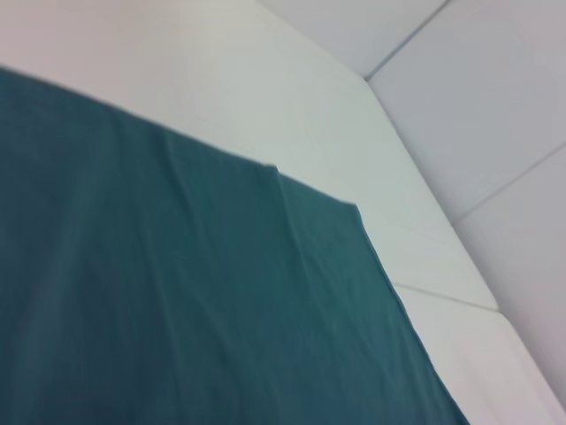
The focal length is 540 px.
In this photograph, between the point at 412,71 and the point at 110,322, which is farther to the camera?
the point at 412,71

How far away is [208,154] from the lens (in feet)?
1.737

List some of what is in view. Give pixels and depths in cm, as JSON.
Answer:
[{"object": "shirt", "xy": [178, 310], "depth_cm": 37.3}]

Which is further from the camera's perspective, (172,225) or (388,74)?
(388,74)

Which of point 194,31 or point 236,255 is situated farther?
point 194,31

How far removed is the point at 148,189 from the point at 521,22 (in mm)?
851

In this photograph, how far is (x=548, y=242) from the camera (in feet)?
2.947

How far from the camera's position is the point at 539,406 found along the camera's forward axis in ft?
2.444

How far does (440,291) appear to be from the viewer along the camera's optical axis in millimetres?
754

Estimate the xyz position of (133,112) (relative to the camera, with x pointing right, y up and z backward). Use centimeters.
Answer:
(-12.9, 9.4, -48.8)

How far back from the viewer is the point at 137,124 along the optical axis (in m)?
0.473

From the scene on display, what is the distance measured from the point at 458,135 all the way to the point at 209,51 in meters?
0.560

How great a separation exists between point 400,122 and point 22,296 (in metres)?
0.952

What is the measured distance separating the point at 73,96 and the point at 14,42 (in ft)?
0.197

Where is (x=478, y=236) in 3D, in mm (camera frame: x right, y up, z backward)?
(364, -37, -980)

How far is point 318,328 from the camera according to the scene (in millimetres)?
482

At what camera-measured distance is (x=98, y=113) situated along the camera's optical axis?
1.452ft

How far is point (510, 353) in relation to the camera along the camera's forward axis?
2.613 ft
